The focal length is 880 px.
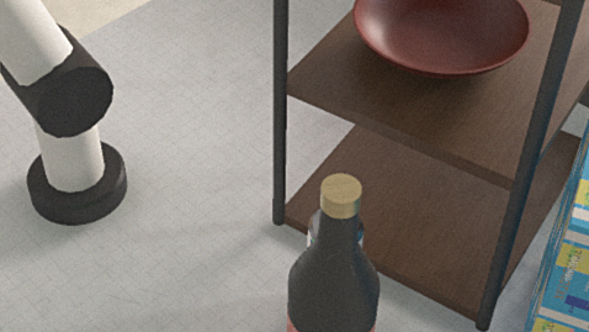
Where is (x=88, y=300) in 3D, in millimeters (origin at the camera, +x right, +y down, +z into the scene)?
(-223, 146, 949)

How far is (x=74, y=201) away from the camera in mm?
999

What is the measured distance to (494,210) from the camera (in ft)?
3.390

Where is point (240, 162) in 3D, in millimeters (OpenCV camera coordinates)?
(-67, -4, 1098)

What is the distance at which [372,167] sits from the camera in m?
1.076

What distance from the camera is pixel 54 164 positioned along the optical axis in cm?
98.0

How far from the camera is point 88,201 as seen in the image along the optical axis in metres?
1.000

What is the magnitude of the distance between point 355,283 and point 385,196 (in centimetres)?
34.2

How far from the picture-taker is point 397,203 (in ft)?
3.403

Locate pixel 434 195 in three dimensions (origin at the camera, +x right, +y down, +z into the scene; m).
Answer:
(0.160, 0.034, 1.047)

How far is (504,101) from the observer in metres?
0.863

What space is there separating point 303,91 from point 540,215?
33.4 centimetres

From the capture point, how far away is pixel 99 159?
1008 mm

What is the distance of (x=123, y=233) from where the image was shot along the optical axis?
101.4cm
